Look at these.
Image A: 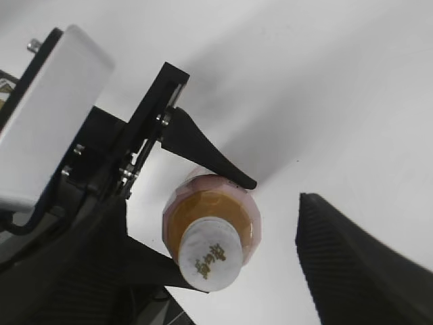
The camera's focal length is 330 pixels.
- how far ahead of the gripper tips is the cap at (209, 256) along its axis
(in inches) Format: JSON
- {"estimate_in": 0.6}
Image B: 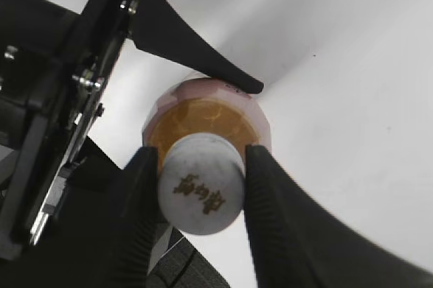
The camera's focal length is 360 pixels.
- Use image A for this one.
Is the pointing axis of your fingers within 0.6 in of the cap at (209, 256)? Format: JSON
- {"estimate": false}
